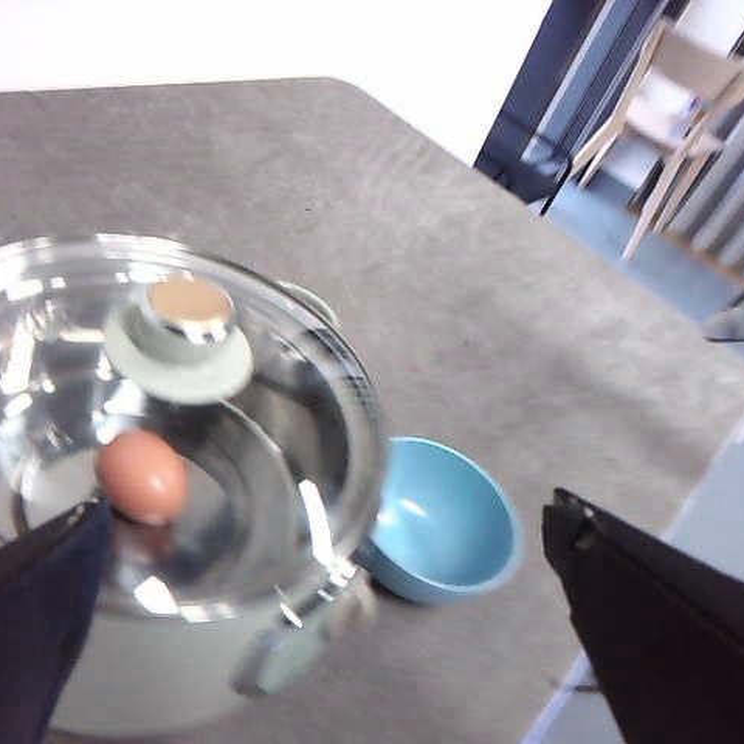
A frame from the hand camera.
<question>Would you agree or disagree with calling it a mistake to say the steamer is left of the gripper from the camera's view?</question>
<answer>Disagree.</answer>
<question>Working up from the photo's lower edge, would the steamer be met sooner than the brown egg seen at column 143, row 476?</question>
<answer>Yes.</answer>
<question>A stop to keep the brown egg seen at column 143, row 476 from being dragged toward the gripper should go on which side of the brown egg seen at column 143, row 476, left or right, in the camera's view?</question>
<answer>Right.</answer>
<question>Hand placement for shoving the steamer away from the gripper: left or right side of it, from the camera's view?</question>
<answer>Right.</answer>
